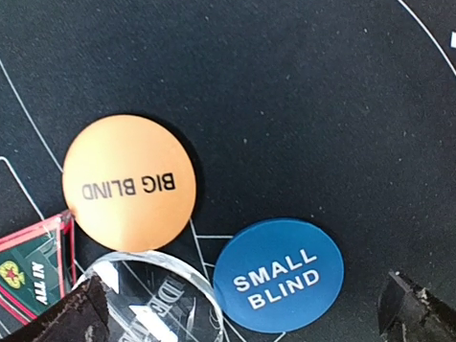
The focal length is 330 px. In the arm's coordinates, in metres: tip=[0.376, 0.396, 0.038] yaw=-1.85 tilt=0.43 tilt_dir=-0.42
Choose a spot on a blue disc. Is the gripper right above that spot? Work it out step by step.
Blue disc: at (280, 270)
Where the gripper would land: (243, 280)
Error right in the image: about 0.014 m
Error up in the image: about 0.003 m
Image right, in the arm's axes = (cos(yaw), sin(yaw)) = (cos(-1.85), sin(-1.85)) = (-0.276, -0.961)
Image up, in the arm's axes = (-sin(yaw), cos(yaw)) = (0.961, -0.276)
Move = error right * image right + error up * image up = 0.014 * (-0.276, -0.961) + 0.003 * (0.961, -0.276) = (-0.001, -0.014) m
New position = tip + move = (0.376, 0.396) + (-0.001, -0.014) = (0.375, 0.382) m
Length of the move = sqrt((-0.001)^2 + (-0.014)^2) = 0.014 m
Lined up (within 0.02 m)? 0.014 < 0.02, so yes
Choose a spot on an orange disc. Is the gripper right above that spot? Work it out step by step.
Orange disc: at (128, 181)
Where the gripper would land: (243, 280)
Error right in the image: about -0.038 m
Error up in the image: about 0.037 m
Image right, in the arm's axes = (cos(yaw), sin(yaw)) = (cos(-1.85), sin(-1.85)) = (-0.276, -0.961)
Image up, in the arm's axes = (-sin(yaw), cos(yaw)) = (0.961, -0.276)
Move = error right * image right + error up * image up = -0.038 * (-0.276, -0.961) + 0.037 * (0.961, -0.276) = (0.046, 0.026) m
New position = tip + move = (0.376, 0.396) + (0.046, 0.026) = (0.422, 0.422) m
Length of the move = sqrt(0.046^2 + 0.026^2) = 0.053 m
Lined up (within 0.02 m)? 0.053 >= 0.02, so no
